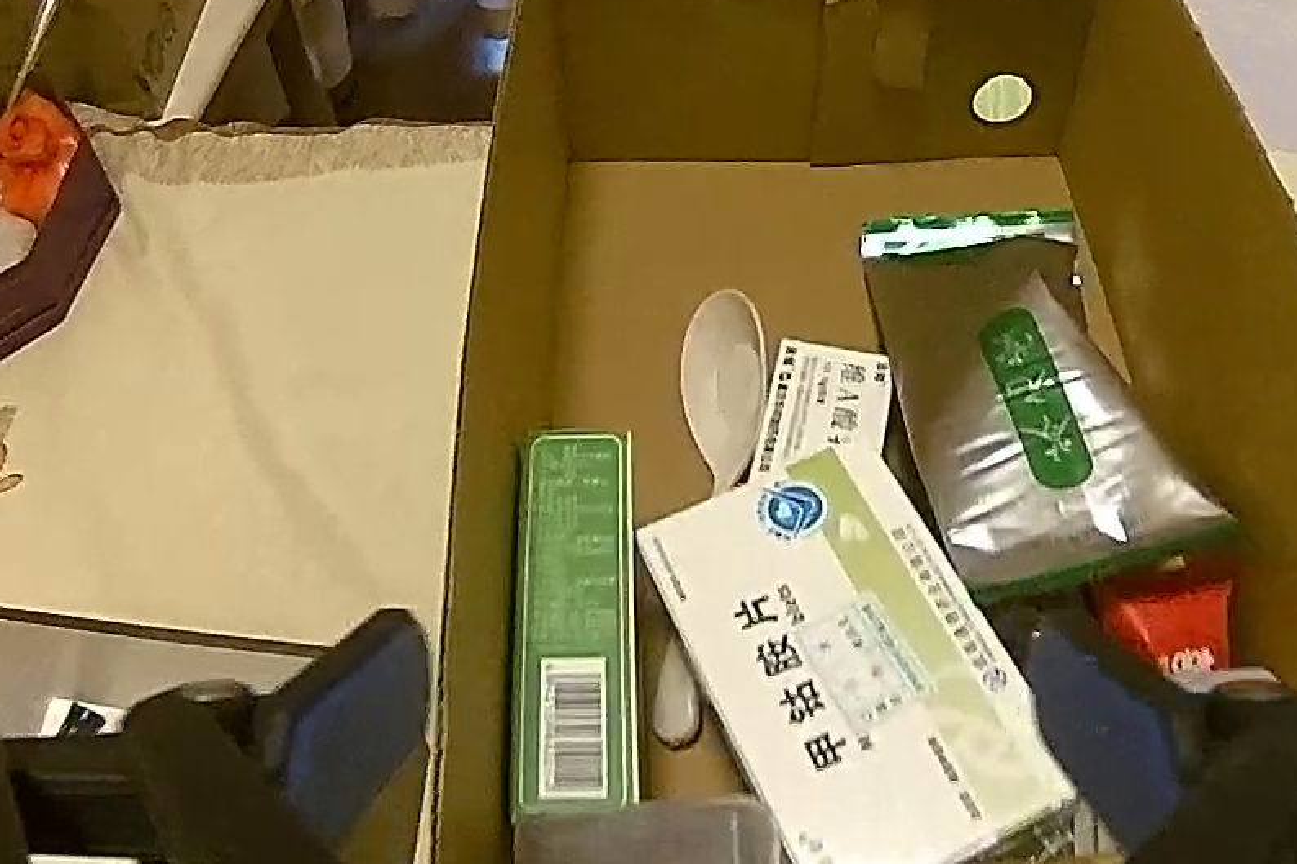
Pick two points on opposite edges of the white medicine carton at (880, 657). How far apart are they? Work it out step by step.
Real span ≈ 7.2 cm
Edge pixels: (727, 734), (979, 609)
Apparent span = √((979 − 727)² + (734 − 609)²) = 281 px
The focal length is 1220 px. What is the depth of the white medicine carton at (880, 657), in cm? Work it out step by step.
Distance = focal length × real span / apparent span = 1220 × 7.2 / 281 = 31.3 cm
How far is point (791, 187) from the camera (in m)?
0.49
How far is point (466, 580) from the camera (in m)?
0.26
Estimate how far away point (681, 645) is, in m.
0.32
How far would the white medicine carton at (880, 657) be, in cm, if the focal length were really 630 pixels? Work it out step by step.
Distance = focal length × real span / apparent span = 630 × 7.2 / 281 = 16.1 cm
